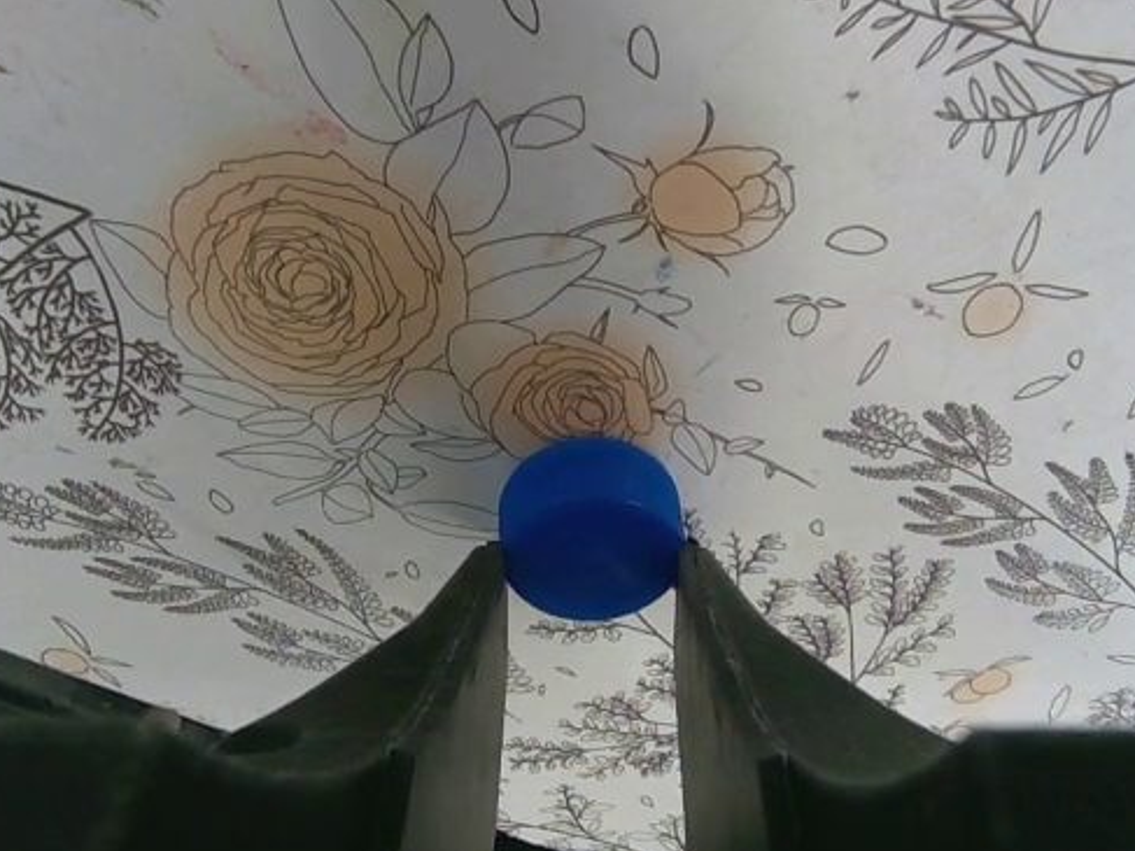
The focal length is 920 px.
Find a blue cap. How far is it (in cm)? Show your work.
Pixel: (593, 530)
Edges: (499, 529), (684, 529)
Span in pixels = 684 - 499 = 185 px
Physical span: about 2.9 cm
Distance from the camera = focal length * physical span / span in pixels = 920 * 2.9 / 185 = 14.4 cm
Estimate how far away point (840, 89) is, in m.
0.11
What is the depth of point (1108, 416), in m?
0.15
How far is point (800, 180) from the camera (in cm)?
12.0
